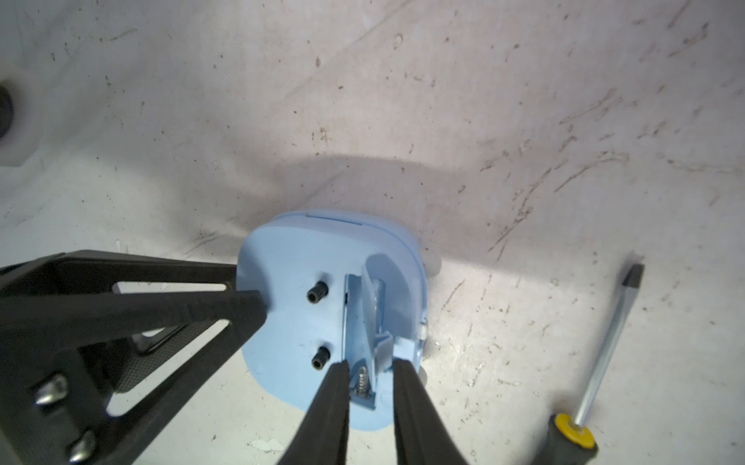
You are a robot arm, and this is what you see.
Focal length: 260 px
- Looking at this frame, should the TCP go left to align with the black-and-yellow screwdriver? Yes or no?
- no
- Find the depth of the black-and-yellow screwdriver. Report lengths in mm.
- 114 mm
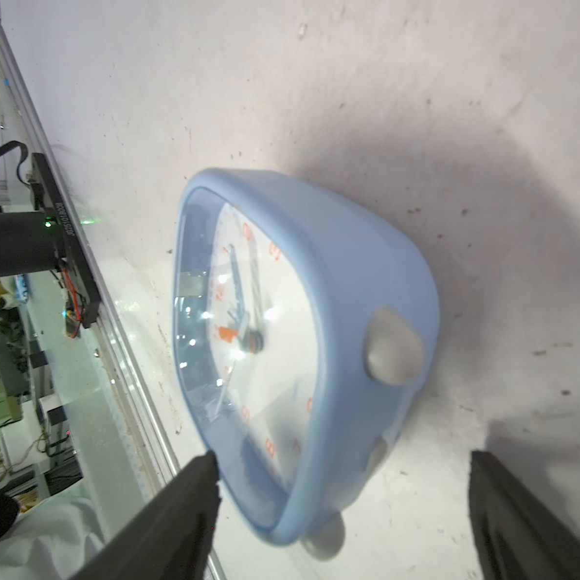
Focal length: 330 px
- Find the depth of the alarm. Report lengths in mm.
- 65 mm
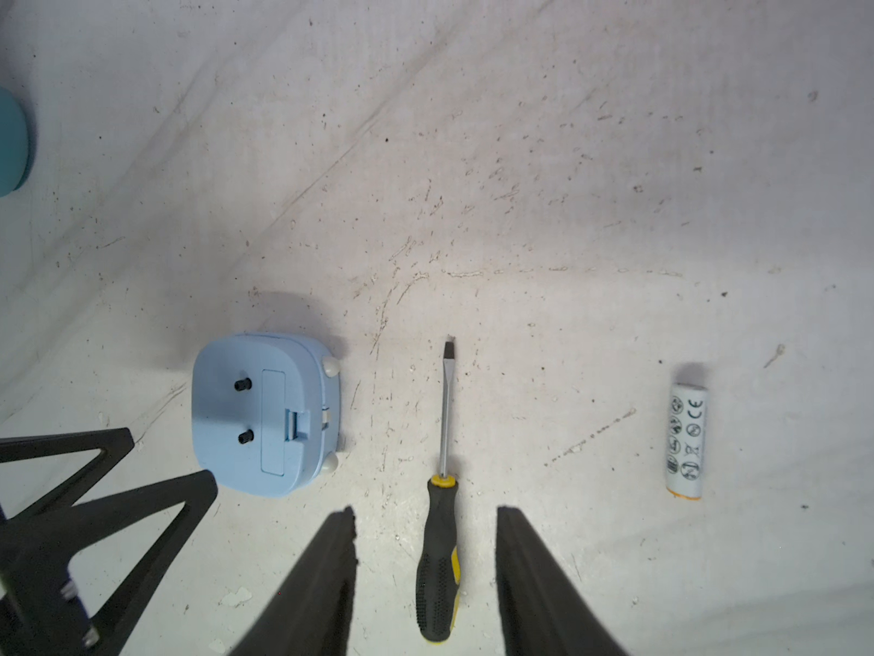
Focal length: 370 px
- Find the depth of the black-and-yellow screwdriver. Report lengths in mm.
- 203 mm
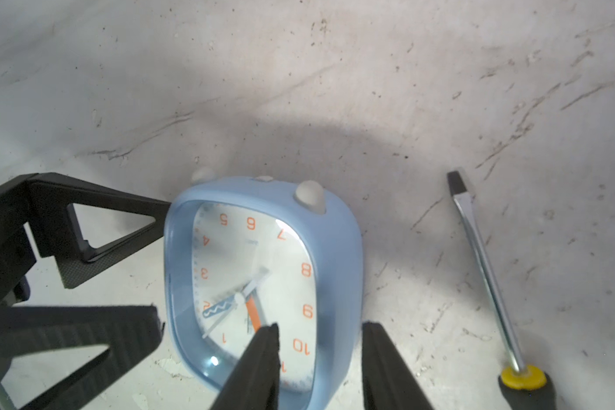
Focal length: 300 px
- Find the depth of the screwdriver. Report lengths in mm.
- 104 mm
